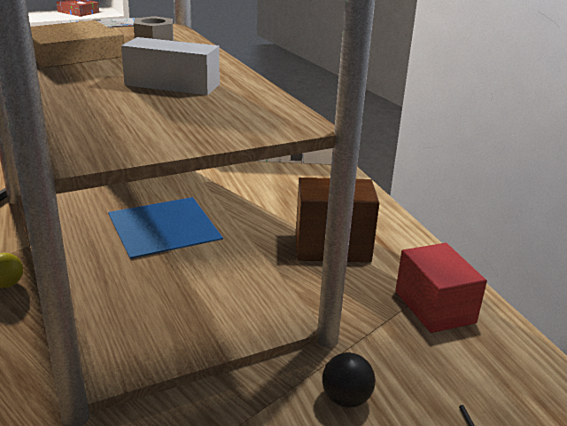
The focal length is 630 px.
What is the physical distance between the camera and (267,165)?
846 mm

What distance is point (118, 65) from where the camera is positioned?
570mm

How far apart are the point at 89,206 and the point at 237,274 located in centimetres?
21.4

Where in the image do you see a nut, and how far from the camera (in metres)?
(153, 27), 0.622 metres

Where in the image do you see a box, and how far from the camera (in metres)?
(439, 287), 0.530 metres

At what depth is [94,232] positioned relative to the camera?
65.7cm

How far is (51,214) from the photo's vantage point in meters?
0.365

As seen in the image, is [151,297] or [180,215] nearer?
[151,297]

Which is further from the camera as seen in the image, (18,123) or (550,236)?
(550,236)

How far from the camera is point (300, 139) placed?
1.420 feet

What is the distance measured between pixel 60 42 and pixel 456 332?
43.2cm

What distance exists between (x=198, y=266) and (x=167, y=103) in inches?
7.27

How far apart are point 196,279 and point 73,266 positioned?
0.120 m

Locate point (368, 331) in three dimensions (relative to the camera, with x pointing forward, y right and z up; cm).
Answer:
(55.1, 7.5, -10.3)

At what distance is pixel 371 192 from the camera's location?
2.064ft

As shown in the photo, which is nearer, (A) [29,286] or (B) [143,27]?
(A) [29,286]

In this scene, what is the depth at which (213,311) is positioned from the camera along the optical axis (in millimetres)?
550

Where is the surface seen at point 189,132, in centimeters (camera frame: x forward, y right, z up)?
(43.6, -6.5, 5.6)

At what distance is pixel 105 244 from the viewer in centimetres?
63.8
